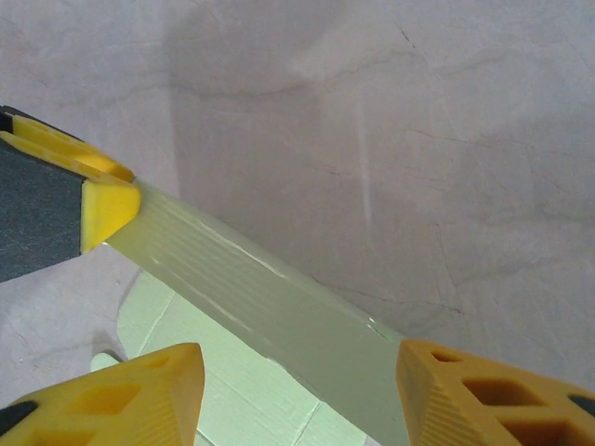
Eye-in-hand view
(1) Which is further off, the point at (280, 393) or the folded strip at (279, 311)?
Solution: the point at (280, 393)
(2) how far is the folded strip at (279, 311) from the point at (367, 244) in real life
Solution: approximately 114 millimeters
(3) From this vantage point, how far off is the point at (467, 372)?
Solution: approximately 71 millimeters
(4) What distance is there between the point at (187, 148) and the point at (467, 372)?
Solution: approximately 284 millimeters
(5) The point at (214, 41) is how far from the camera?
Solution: approximately 317 millimeters
